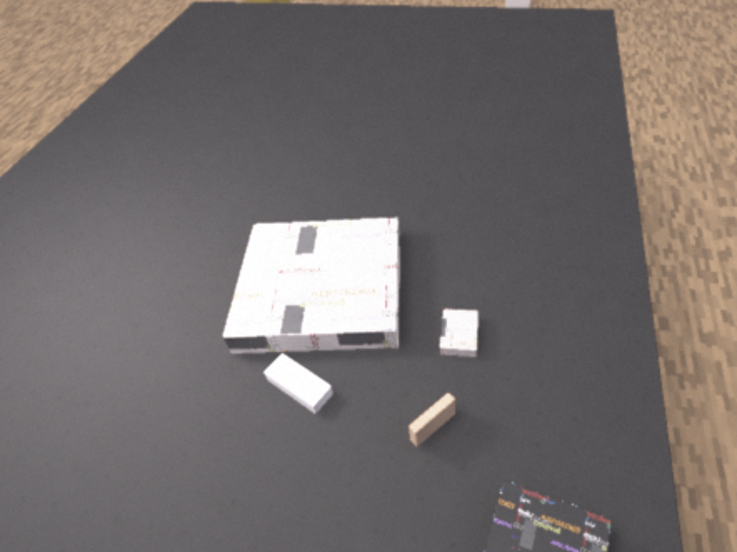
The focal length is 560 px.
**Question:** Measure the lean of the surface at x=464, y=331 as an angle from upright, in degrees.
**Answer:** 90°.

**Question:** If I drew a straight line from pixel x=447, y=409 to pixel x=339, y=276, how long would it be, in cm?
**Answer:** 21.3 cm.

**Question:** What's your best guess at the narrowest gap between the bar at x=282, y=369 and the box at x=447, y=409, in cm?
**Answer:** 10.0 cm.

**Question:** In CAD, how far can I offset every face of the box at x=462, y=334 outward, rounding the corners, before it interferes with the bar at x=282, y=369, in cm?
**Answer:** 12.6 cm.

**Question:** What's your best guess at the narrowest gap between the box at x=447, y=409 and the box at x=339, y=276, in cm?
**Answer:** 9.4 cm.

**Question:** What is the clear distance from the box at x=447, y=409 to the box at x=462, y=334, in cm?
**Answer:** 6.4 cm.

